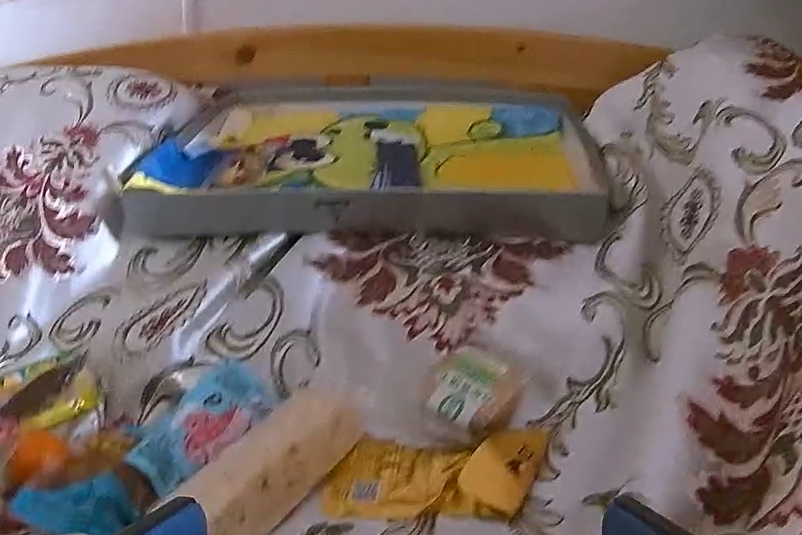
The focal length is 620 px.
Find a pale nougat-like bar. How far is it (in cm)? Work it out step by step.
Position in the image: (267, 472)
Edge pixels: (226, 449), (289, 512)
Span in the image = √((289 − 226)² + (512 − 449)²) = 89 px
Physical span ≈ 4.0 cm
Distance = focal length × physical span ÷ span in the image = 620 × 4.0 ÷ 89 = 27.9 cm
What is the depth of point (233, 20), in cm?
61.4
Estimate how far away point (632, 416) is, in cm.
29.9
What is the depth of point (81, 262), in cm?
41.2
